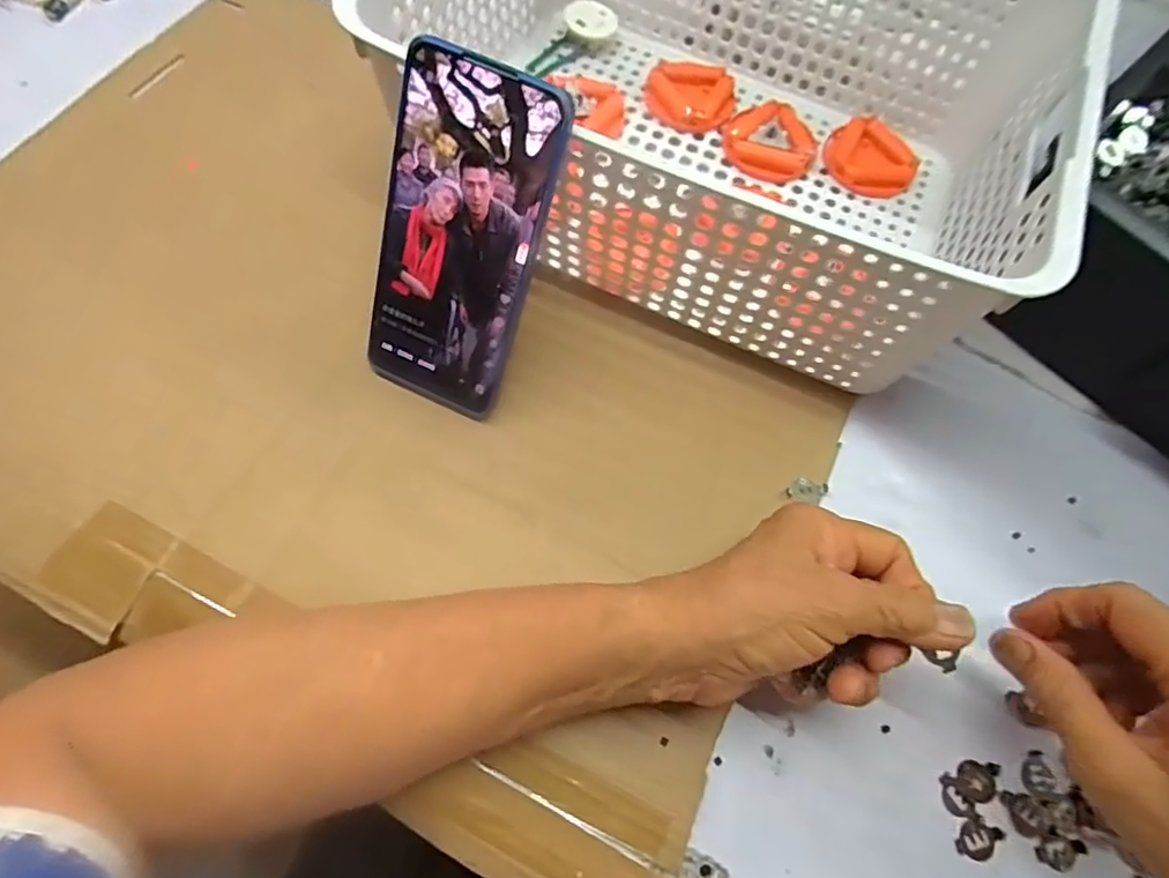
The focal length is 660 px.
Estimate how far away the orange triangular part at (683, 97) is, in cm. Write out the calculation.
Edge pixels: (644, 97), (734, 97)
Real size across the line of sight ~ 6.4 cm
Size in the image = 734 - 644 = 90 px
Depth = focal length * real size / size in the image = 660 * 6.4 / 90 = 46.9 cm
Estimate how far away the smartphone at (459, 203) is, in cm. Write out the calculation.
Edge pixels: (495, 60), (413, 390)
Real size across the line of sight ~ 16.3 cm
Size in the image = sqrt((495 - 413)**2 + (390 - 60)**2) = 340 px
Depth = focal length * real size / size in the image = 660 * 16.3 / 340 = 31.6 cm
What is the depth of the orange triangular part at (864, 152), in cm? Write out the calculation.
Edge pixels: (832, 131), (906, 190)
Real size across the line of sight ~ 6.6 cm
Size in the image = sqrt((906 - 832)**2 + (190 - 131)**2) = 95 px
Depth = focal length * real size / size in the image = 660 * 6.6 / 95 = 45.9 cm
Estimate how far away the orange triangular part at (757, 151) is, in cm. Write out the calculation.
Edge pixels: (722, 142), (816, 142)
Real size across the line of sight ~ 6.5 cm
Size in the image = 816 - 722 = 94 px
Depth = focal length * real size / size in the image = 660 * 6.5 / 94 = 45.6 cm
